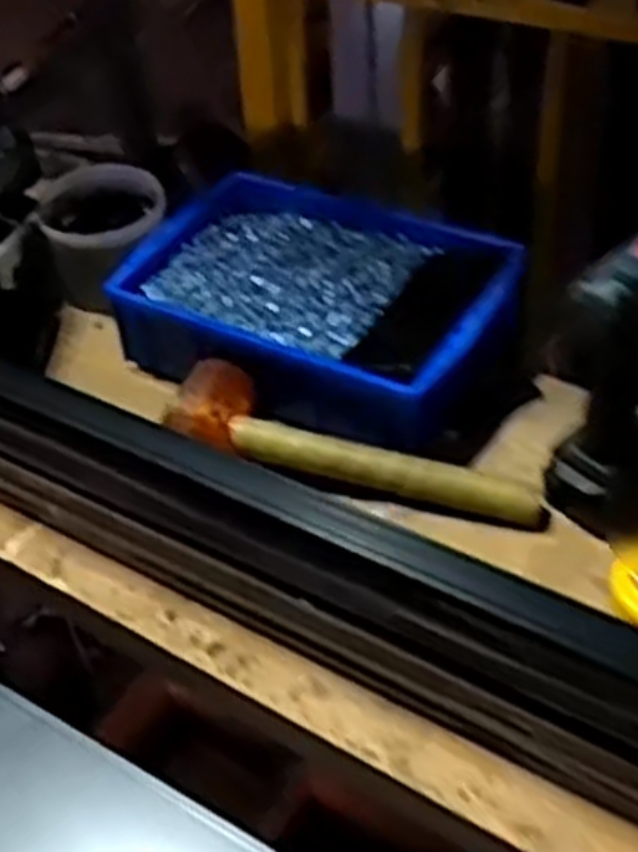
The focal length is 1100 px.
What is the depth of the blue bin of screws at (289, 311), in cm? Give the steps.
Edge pixels: (126, 258), (500, 359)
Physical size ≈ 32.2 cm
Size in the image = √((500 − 126)² + (359 − 258)²) = 387 px
Distance from the camera = focal length × physical size / size in the image = 1100 × 32.2 / 387 = 91.5 cm
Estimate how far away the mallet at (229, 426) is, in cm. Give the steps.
Edge pixels: (183, 380), (538, 529)
Physical size ≈ 28.3 cm
Size in the image = √((538 − 183)² + (529 − 380)²) = 385 px
Distance from the camera = focal length × physical size / size in the image = 1100 × 28.3 / 385 = 80.9 cm
